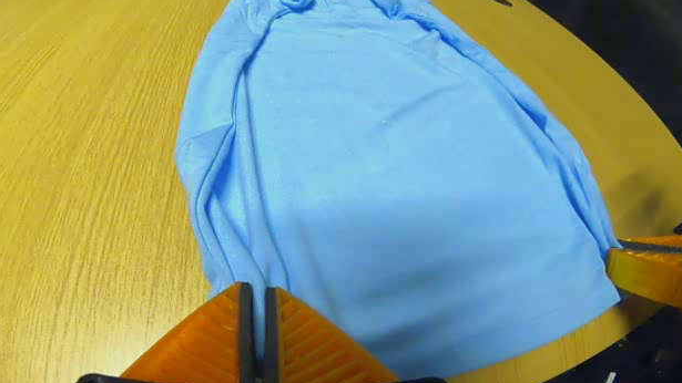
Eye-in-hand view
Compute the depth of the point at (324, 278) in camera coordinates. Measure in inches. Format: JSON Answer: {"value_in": 6.4}
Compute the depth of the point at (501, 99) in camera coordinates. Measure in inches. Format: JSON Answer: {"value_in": 11.0}
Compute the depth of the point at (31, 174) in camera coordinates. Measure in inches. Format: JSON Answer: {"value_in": 5.9}
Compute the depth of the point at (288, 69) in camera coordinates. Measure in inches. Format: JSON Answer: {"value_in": 10.0}
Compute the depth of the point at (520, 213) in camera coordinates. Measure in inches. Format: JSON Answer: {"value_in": 8.1}
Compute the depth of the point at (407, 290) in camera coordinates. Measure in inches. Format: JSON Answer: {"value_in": 6.5}
